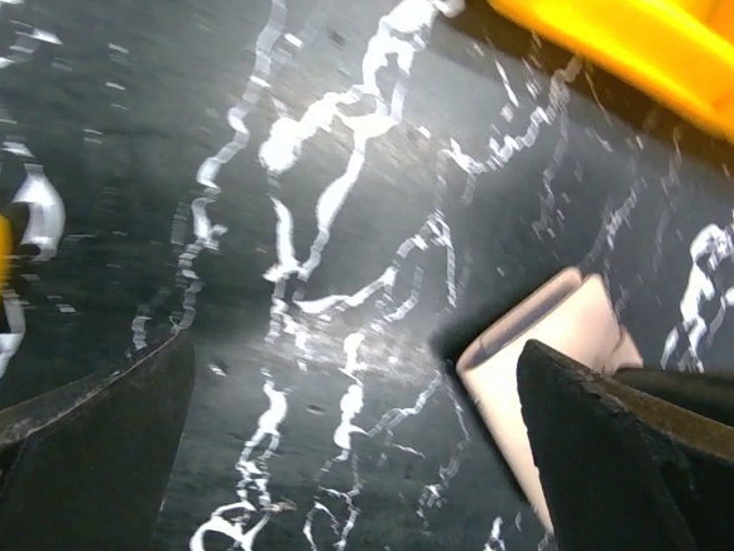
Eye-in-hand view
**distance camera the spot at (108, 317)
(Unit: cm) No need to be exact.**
20 cm

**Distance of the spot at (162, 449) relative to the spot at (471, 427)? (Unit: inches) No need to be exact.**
7 in

